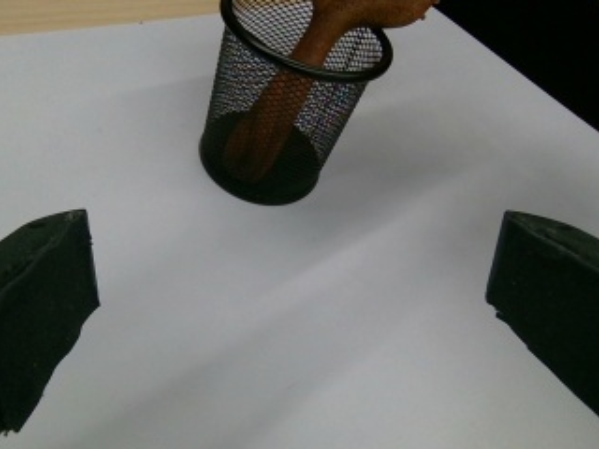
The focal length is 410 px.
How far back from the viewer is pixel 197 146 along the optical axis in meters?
0.27

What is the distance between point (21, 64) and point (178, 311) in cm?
20.7

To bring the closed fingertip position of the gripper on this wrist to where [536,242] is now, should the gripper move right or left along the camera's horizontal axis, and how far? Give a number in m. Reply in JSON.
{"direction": "right", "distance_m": 0.045}

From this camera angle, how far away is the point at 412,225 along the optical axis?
28.7cm

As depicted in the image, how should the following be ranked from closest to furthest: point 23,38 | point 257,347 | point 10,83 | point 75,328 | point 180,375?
1. point 75,328
2. point 180,375
3. point 257,347
4. point 10,83
5. point 23,38

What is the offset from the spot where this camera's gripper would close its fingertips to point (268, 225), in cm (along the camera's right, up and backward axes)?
(-2.0, 0.1, -13.4)

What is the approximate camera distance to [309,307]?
0.729ft

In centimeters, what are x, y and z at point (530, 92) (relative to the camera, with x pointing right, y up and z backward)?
(26.1, 15.0, -48.2)

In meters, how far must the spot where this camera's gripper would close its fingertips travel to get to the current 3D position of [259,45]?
0.10

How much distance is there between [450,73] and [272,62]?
1.080 feet

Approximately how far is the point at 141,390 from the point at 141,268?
0.198 feet

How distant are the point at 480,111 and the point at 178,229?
13.11 inches

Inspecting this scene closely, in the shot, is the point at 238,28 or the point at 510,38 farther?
the point at 510,38

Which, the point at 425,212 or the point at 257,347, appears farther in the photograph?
the point at 425,212

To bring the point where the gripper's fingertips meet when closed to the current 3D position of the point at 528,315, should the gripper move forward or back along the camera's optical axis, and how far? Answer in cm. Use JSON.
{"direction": "back", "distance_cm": 2.7}

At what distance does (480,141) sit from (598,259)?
1.111 feet

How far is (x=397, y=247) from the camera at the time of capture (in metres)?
0.27

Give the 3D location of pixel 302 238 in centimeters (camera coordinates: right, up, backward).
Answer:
(0.1, -0.9, -24.9)

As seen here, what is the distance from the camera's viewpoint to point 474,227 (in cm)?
30.8

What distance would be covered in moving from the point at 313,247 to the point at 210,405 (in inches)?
4.23

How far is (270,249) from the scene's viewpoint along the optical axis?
236 mm

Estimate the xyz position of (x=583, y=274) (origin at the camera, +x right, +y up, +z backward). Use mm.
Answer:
(49, -9, -74)

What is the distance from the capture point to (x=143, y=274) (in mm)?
201

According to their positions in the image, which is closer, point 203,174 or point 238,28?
point 238,28

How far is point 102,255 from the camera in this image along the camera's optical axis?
0.20m

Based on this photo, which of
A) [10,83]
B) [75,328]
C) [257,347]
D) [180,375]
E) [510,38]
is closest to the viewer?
[75,328]

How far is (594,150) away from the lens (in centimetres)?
44.3
